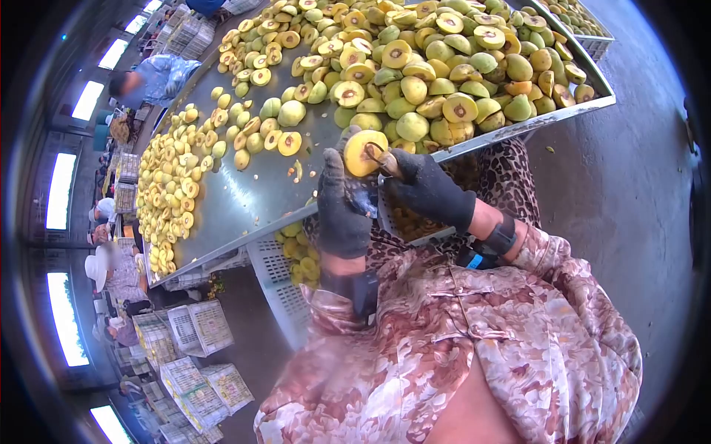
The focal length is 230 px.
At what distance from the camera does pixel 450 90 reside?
35.8 centimetres

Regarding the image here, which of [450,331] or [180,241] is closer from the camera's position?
[450,331]

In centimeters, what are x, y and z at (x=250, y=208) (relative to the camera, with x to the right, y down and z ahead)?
(-32.3, -3.0, 61.5)

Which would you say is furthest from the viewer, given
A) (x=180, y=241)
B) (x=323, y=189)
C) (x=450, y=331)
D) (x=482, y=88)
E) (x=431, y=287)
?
(x=180, y=241)

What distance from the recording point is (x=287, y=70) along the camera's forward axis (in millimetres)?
568

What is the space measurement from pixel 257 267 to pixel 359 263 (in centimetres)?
59.7

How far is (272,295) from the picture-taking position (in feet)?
2.477

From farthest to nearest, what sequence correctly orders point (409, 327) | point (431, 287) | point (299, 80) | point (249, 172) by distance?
point (249, 172)
point (299, 80)
point (431, 287)
point (409, 327)

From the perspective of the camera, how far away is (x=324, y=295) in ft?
1.039

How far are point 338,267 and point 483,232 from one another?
0.664ft

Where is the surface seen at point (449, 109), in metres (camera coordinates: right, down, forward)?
(0.157, -0.194, 0.350)

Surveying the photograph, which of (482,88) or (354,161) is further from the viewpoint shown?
(482,88)

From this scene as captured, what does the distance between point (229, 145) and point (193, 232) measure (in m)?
0.393

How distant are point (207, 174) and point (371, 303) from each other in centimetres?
76.5

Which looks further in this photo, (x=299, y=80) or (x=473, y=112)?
(x=299, y=80)

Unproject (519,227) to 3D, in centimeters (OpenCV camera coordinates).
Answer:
(20.9, 1.1, 24.7)

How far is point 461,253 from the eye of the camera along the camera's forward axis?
301 millimetres

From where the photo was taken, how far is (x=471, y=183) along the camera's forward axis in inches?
24.98

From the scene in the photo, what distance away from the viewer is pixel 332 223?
292 millimetres

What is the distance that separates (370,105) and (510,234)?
35.8cm

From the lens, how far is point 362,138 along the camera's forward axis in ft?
0.931

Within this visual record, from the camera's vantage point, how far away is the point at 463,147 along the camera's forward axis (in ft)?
1.232

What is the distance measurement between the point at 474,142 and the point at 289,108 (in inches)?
17.22
